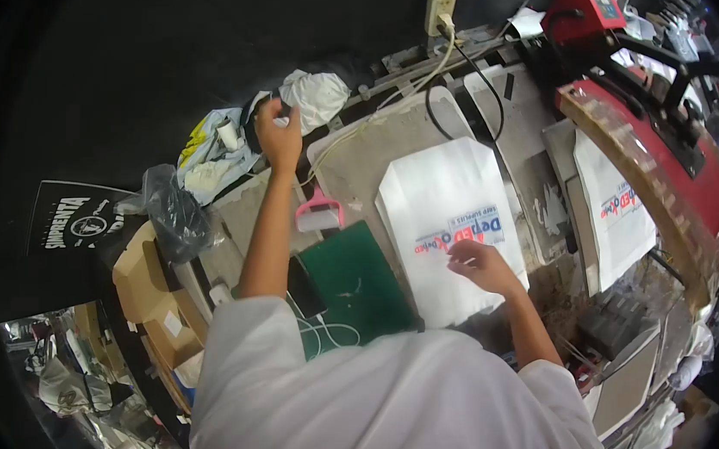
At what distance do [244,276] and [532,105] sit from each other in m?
0.80

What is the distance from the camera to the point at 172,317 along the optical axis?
722 millimetres

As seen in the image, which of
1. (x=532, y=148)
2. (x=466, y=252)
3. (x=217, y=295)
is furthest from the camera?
(x=217, y=295)

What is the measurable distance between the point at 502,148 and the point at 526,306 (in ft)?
1.33

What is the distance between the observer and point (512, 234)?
1.871ft

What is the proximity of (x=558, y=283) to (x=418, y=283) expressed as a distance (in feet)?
3.95

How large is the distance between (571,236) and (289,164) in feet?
2.42

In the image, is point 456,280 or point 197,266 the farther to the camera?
point 197,266

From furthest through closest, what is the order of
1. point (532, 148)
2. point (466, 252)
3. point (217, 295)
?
1. point (217, 295)
2. point (532, 148)
3. point (466, 252)

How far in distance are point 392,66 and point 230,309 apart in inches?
26.46

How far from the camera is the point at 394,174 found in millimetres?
603

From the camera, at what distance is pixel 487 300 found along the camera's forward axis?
0.59 metres

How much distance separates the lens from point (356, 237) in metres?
0.65

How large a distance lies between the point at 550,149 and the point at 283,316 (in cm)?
61.3

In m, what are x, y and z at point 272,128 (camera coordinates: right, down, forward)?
(-0.147, -0.162, 0.413)

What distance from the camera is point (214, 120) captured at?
0.53m

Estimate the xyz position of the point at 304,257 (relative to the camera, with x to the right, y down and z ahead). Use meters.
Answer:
(-0.139, 0.083, 0.659)

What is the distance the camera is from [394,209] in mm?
611

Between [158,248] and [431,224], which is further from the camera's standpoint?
[158,248]

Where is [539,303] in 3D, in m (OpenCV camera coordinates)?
(1.025, 0.454, 1.216)

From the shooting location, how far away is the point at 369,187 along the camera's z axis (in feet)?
2.08

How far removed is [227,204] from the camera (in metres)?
0.68

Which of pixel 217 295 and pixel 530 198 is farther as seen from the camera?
pixel 217 295
